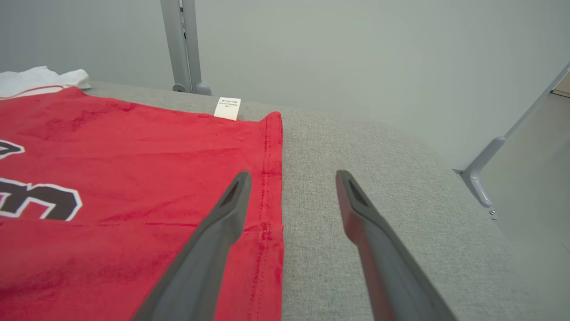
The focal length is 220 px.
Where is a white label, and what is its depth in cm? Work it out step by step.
Location: (227, 108)
Edges: (216, 105), (238, 110)
Size in the image = sqrt((238 - 216)^2 + (110 - 105)^2) = 23 px
True size ≈ 2.7 cm
Depth = focal length * true size / size in the image = 220 * 2.7 / 23 = 25.8 cm
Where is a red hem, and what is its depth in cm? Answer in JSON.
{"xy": [271, 178], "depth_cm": 19.7}
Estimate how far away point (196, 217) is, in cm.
16.0
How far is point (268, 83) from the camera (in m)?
0.607
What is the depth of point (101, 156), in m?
0.186
